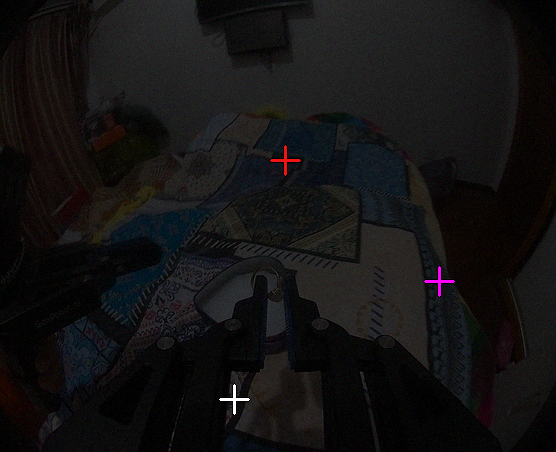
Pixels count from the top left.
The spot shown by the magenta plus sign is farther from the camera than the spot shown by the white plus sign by 72 mm.
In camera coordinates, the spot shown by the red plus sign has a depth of 605 mm.
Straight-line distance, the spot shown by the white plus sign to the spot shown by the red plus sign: 585 mm.
